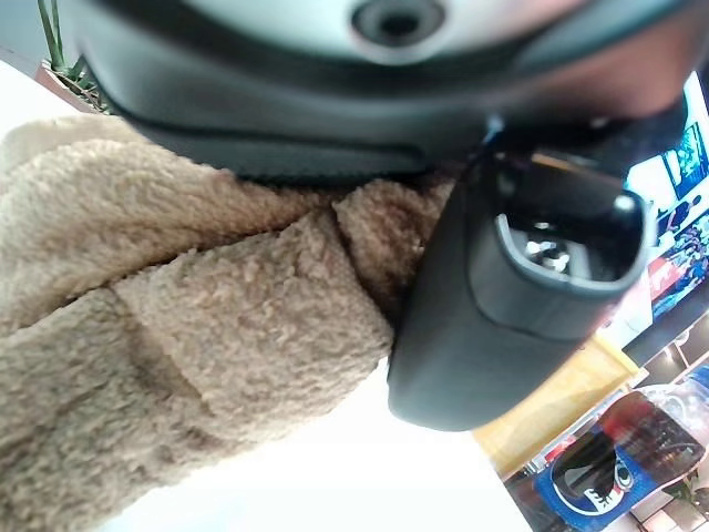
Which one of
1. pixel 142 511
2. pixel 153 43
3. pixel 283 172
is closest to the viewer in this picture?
pixel 153 43

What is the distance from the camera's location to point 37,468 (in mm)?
75

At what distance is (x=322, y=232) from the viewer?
0.073 meters

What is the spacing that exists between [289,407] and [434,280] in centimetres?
4.7

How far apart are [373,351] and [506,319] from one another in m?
0.031

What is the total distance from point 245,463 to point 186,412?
11.9 centimetres

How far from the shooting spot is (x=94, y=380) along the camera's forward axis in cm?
7.5

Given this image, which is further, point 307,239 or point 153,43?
point 307,239

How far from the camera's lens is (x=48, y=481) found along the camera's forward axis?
75 mm

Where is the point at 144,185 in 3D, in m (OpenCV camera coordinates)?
(-0.049, -0.020, 0.072)

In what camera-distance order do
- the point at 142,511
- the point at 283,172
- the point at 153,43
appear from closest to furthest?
the point at 153,43, the point at 283,172, the point at 142,511

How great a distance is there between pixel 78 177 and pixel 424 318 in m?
0.081

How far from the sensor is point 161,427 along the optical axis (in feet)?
0.244

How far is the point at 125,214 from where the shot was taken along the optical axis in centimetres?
7.5

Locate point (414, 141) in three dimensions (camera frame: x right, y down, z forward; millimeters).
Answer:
(8, -25, 62)

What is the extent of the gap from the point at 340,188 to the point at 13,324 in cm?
8.8

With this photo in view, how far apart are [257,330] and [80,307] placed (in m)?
0.043

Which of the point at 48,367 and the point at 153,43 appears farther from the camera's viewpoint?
the point at 48,367

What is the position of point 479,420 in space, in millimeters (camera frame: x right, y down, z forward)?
(27, 36, 86)

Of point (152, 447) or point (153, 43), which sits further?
point (152, 447)

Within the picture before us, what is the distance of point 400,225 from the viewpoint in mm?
73

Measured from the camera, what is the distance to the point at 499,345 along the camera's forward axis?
6.5cm

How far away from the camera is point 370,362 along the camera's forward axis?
0.263ft
